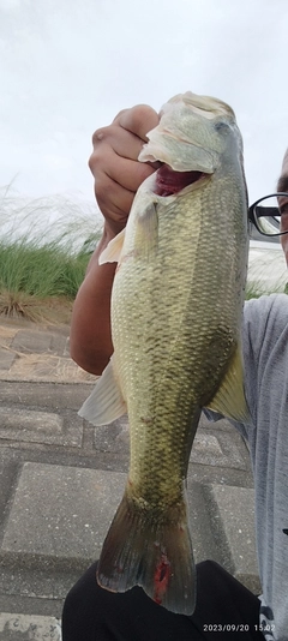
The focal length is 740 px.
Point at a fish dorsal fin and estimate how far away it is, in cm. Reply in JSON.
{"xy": [232, 393], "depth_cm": 63.8}
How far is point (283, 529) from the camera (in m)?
0.698
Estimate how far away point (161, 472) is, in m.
0.644
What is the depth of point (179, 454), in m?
0.648
